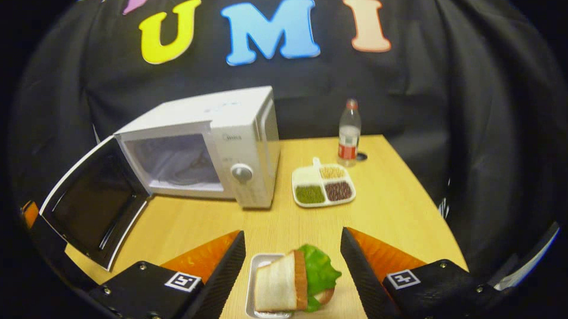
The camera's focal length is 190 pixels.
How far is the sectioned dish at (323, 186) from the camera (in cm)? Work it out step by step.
Real size ≈ 15.9 cm
Edges: (291, 185), (350, 178)
Size in the image = √((350 − 291)² + (185 − 178)²) = 59 px
Distance from the camera = focal length × real size / size in the image = 190 × 15.9 / 59 = 51.2 cm
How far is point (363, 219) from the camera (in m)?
0.381
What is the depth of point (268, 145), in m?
0.445
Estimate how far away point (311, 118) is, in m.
0.712
